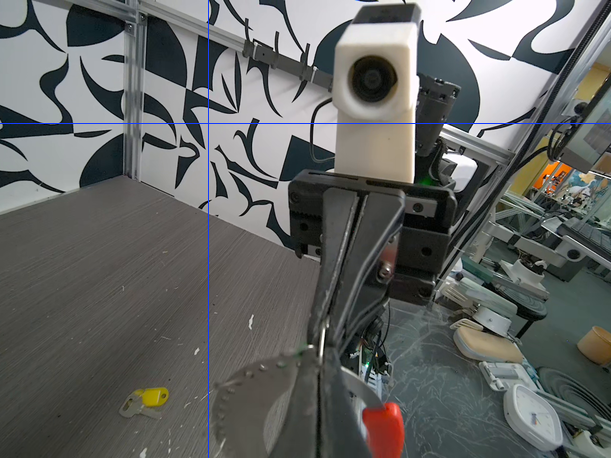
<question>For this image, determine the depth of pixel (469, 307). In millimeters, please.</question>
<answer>741 mm</answer>
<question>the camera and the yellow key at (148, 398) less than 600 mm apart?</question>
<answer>yes</answer>
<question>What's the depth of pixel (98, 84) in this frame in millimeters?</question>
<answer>670 mm</answer>
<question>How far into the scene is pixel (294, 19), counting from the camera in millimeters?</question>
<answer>602 mm</answer>
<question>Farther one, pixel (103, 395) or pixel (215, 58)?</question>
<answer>pixel (215, 58)</answer>
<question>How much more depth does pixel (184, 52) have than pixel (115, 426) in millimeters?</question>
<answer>345 mm</answer>
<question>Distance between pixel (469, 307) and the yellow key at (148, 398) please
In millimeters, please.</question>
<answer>792 mm</answer>
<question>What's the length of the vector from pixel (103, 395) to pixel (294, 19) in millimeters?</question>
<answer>765 mm</answer>
